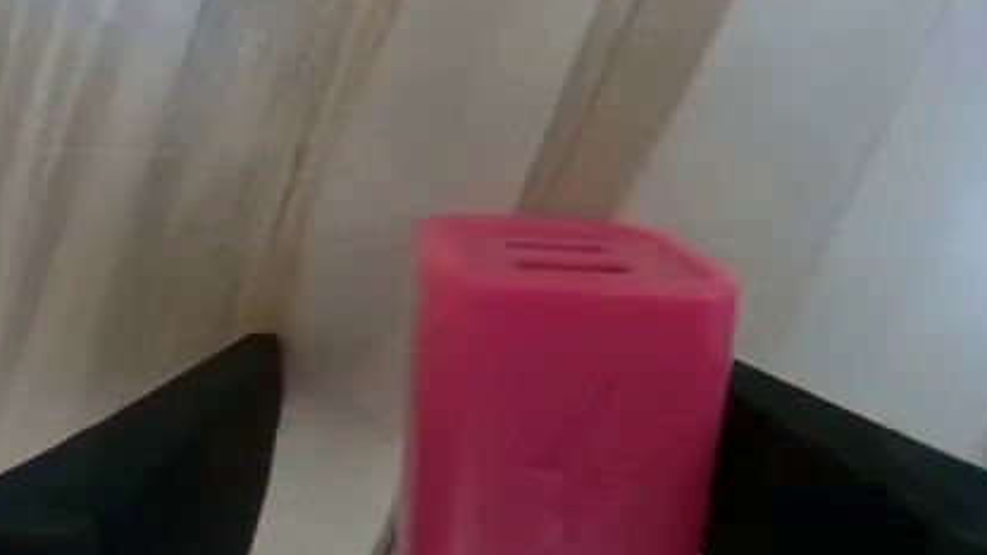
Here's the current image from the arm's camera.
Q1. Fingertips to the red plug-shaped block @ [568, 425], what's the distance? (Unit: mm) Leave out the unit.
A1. 30

